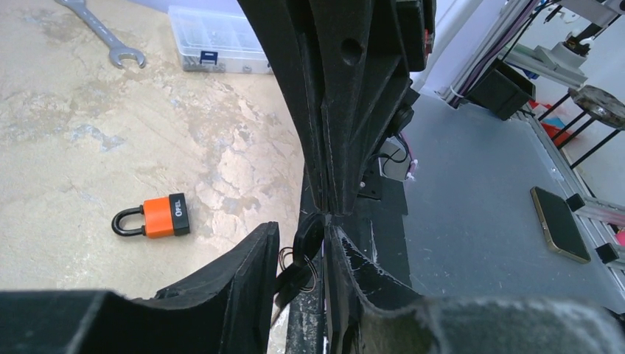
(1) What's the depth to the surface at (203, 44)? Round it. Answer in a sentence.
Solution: Looking through the camera, the surface at (203, 44) is about 51 centimeters away.
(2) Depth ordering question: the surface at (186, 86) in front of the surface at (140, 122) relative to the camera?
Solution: nope
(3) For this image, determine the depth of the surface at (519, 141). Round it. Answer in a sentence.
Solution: The picture puts the surface at (519, 141) at a depth of 74 centimeters.
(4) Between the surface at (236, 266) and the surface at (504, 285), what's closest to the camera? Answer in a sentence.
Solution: Comparing the surface at (236, 266) with the surface at (504, 285), the nearer to the camera is the surface at (236, 266).
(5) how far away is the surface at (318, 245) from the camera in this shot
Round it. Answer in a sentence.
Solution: The distance between the lens and the surface at (318, 245) is 15 centimeters.
